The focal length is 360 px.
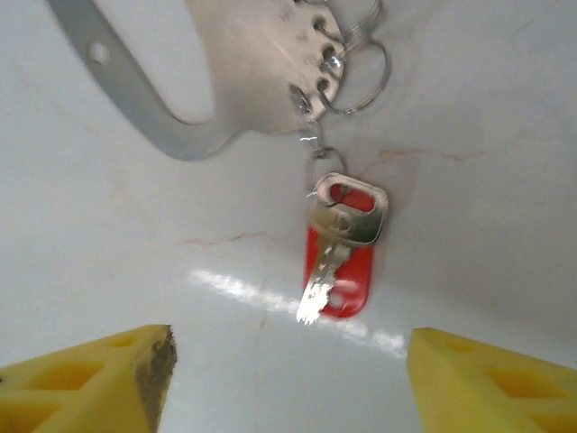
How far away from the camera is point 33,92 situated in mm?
156

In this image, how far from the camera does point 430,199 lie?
0.354ft

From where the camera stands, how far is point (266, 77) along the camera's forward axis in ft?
0.387

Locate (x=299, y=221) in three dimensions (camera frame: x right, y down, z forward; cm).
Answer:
(0.5, 0.2, 12.4)

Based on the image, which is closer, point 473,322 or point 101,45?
point 473,322

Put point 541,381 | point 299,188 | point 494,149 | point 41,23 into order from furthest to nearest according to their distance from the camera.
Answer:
point 41,23
point 299,188
point 494,149
point 541,381

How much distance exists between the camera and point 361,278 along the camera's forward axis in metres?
0.117

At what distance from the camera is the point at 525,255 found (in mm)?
102

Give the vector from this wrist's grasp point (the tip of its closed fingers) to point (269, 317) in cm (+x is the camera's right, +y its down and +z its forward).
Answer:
(-0.8, 0.5, 4.1)

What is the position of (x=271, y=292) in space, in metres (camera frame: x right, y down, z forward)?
(-0.006, 0.029, 0.133)

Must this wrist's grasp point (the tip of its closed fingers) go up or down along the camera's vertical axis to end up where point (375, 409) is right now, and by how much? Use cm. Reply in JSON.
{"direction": "down", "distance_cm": 3.7}

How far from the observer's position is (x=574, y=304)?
0.100m

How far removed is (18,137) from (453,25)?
0.609 ft

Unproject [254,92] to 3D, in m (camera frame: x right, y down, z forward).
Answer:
(-0.011, -0.042, 0.120)

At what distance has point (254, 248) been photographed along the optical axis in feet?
0.433

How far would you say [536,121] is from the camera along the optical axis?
0.095 metres

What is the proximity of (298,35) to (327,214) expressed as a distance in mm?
58

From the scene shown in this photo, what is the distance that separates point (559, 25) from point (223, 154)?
0.104 metres

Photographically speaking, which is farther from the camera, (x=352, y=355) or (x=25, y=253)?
(x=25, y=253)

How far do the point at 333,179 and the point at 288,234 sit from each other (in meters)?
0.026

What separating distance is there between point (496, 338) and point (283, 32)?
4.62 inches

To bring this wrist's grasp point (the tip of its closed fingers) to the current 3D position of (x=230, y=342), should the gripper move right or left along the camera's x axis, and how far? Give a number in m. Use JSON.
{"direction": "left", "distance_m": 0.024}

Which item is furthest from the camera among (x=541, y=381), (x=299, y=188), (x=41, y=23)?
(x=41, y=23)

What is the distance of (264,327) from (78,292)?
9.8 cm

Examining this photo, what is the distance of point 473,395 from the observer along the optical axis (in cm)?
6.3

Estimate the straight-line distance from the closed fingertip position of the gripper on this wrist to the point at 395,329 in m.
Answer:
0.044

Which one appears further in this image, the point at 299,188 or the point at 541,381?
the point at 299,188
